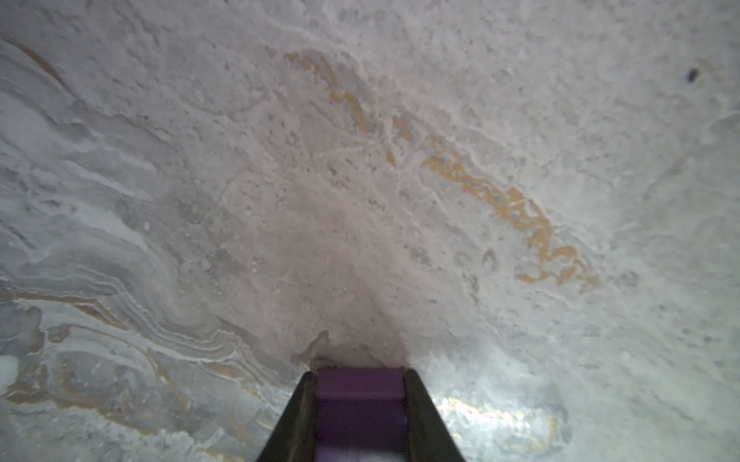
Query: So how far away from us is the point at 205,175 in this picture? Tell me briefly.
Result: Close to 0.086 m.
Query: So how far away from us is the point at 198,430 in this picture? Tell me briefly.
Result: Close to 0.101 m.
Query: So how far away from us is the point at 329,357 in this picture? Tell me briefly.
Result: Close to 0.094 m.
